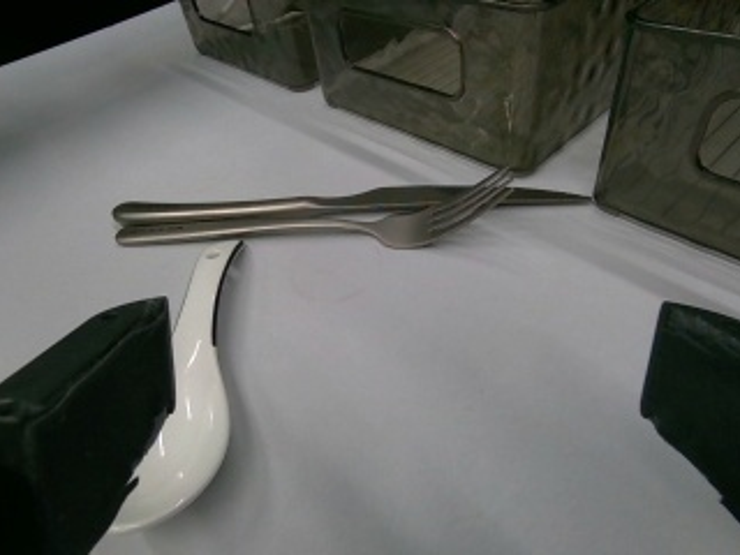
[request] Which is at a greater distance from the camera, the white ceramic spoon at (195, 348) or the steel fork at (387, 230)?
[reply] steel fork
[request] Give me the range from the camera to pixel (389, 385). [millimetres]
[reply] 170
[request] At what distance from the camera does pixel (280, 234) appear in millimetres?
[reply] 235
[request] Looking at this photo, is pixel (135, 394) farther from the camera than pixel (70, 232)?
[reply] no
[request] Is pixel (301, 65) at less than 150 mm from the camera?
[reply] no
